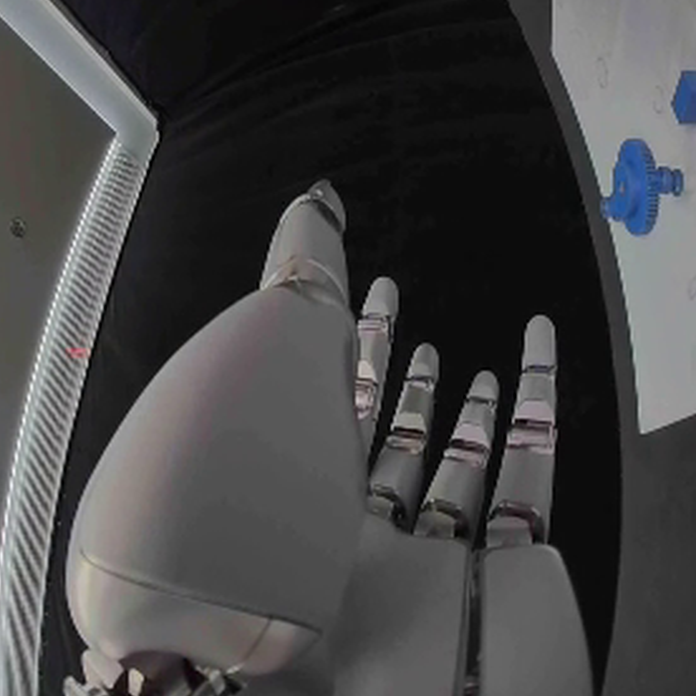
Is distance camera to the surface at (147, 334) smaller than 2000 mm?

yes

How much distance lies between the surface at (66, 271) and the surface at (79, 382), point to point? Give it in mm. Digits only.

418

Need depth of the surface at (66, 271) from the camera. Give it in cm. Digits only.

117.5

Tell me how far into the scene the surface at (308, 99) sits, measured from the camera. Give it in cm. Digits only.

103.8

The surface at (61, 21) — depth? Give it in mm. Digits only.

895

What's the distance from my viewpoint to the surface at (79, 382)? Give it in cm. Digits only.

122.8

